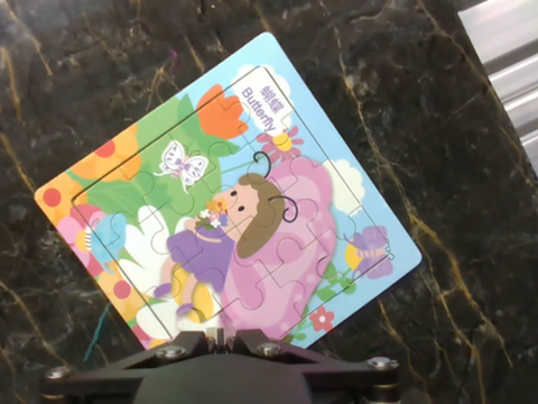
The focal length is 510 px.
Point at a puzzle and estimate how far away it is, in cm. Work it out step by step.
Pixel: (228, 225)
Edge pixels: (150, 112), (311, 344)
Size in the image = √((311 - 150)² + (344 - 112)²) = 282 px
True size ≈ 14.8 cm
Depth = focal length · true size / size in the image = 510 · 14.8 / 282 = 26.8 cm
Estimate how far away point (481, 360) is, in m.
0.281
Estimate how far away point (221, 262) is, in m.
0.264
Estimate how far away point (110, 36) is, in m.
0.260
